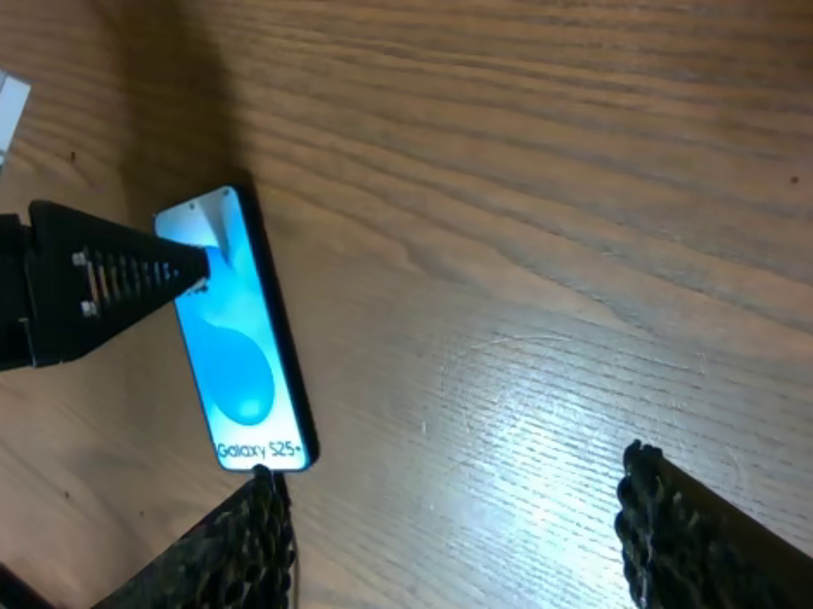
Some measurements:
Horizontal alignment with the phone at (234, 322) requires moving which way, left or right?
Left
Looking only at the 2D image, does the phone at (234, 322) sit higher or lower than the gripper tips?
Higher
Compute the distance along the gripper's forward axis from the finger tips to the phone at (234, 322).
20.0 cm
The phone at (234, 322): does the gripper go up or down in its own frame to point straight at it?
Down
